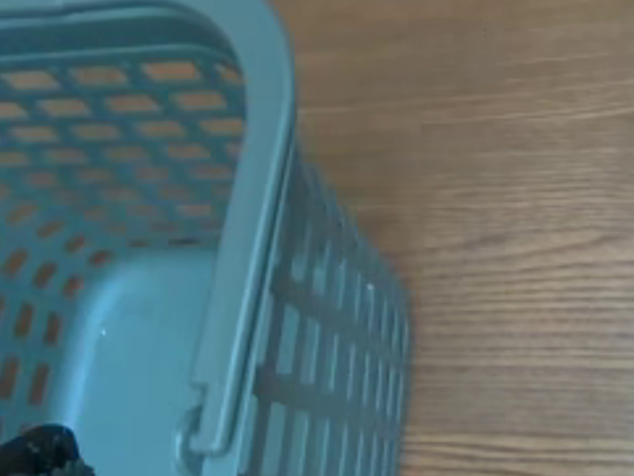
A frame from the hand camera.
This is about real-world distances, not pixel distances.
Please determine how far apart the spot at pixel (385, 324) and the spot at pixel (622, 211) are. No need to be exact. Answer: It's about 17cm.
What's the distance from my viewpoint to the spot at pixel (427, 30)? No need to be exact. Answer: Looks like 61cm.
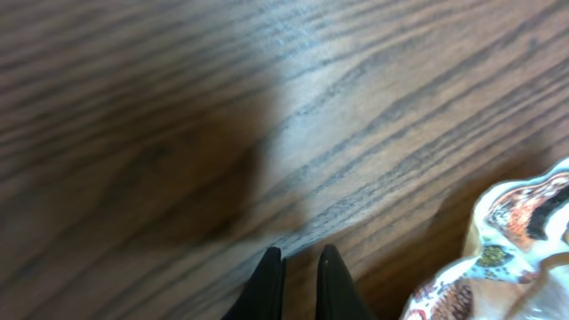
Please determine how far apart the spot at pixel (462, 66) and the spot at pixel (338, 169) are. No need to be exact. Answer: It's about 6cm.
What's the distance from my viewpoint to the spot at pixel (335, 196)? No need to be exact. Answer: Looks like 11cm.
